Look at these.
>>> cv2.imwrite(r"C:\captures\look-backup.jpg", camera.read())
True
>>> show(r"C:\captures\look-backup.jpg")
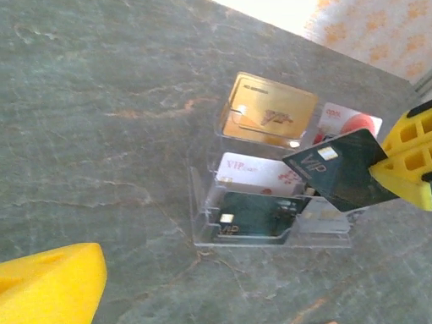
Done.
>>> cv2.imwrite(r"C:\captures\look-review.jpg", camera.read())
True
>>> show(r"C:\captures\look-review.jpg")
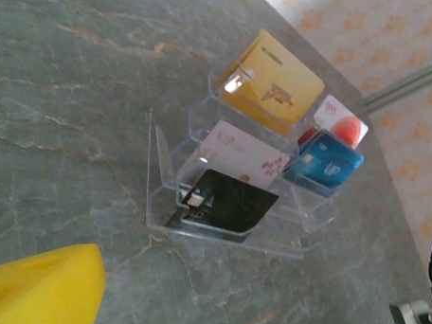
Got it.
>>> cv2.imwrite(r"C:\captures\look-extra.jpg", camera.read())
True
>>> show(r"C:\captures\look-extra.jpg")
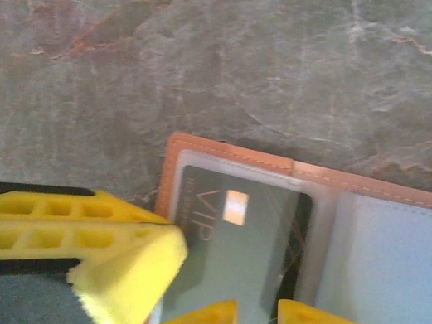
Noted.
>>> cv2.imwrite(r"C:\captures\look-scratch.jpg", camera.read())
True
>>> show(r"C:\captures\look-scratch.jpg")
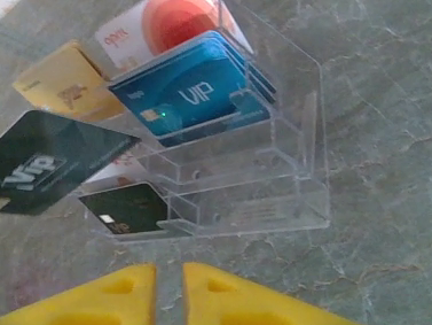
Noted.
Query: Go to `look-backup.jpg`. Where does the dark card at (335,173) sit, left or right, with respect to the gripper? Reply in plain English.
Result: Right, no doubt.
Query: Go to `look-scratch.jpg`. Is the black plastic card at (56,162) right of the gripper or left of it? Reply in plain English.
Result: left
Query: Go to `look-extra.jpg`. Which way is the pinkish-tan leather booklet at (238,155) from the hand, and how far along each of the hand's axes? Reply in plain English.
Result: 0.8 cm to the left, 3.2 cm up and 4.6 cm forward in the hand's frame.
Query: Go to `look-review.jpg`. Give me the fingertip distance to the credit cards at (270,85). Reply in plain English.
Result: That's about 20.6 cm.
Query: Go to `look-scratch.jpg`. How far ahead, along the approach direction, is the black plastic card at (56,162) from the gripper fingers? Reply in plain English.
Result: 9.3 cm.
